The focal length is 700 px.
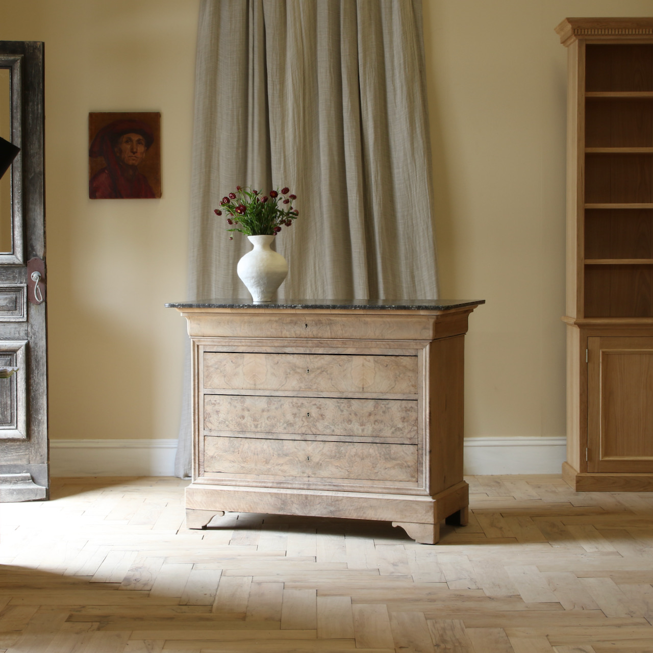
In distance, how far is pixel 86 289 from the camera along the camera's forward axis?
377 centimetres

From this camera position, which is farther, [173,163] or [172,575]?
[173,163]

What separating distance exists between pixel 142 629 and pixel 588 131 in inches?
121

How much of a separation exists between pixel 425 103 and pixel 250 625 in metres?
2.62

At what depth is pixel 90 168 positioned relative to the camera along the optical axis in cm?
369

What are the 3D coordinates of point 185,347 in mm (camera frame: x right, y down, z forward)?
(-751, 113, 3740)

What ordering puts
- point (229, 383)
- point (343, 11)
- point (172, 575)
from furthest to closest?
point (343, 11) → point (229, 383) → point (172, 575)

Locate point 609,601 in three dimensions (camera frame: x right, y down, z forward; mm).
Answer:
(890, 864, 2197)

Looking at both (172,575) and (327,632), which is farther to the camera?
(172,575)

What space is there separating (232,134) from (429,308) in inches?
64.8

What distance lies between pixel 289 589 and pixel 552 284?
2.22 metres

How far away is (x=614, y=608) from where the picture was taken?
7.06 ft

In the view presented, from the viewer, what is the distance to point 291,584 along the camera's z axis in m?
2.33

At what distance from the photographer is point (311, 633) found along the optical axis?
2.01 metres

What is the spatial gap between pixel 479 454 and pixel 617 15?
2393 millimetres

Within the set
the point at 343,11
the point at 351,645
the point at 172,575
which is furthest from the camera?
the point at 343,11

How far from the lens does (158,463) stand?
12.4 feet

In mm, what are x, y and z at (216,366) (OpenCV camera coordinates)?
(-449, 163, 2846)

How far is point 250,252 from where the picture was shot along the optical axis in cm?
295

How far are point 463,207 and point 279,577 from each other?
216 centimetres

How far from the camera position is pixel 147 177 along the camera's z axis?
3.70 meters

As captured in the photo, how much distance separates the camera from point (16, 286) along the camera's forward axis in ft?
10.9

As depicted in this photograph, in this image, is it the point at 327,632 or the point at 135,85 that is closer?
the point at 327,632
